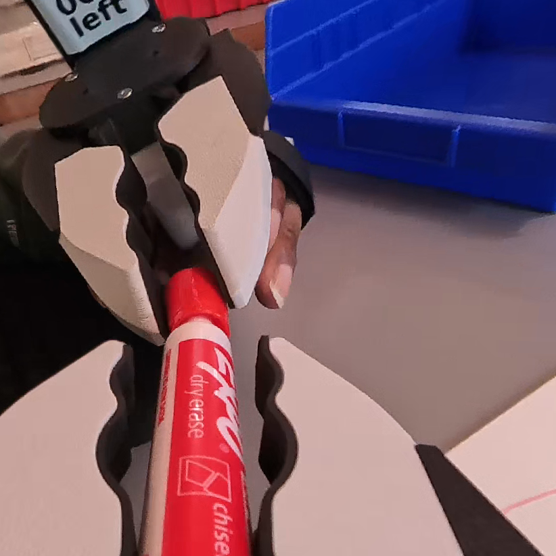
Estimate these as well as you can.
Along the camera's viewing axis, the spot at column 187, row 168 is 17.6 centimeters out.
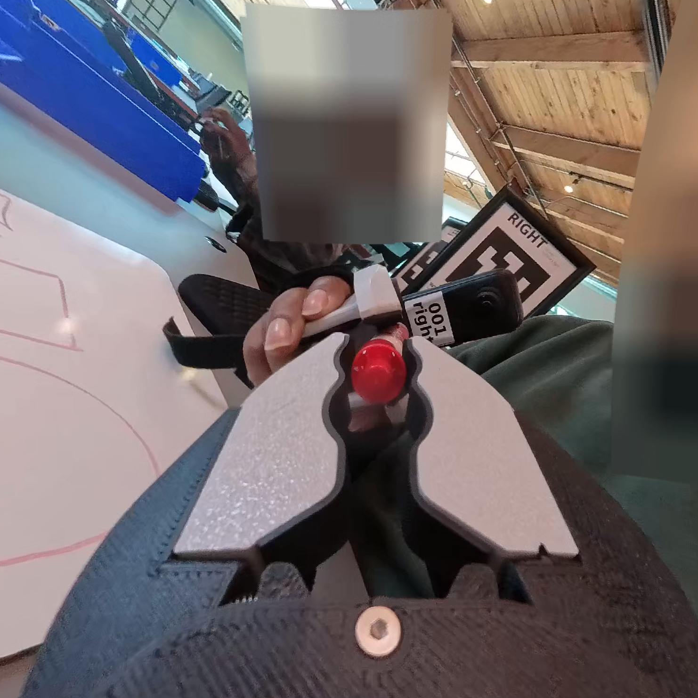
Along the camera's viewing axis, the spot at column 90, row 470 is 17.6 centimeters out.
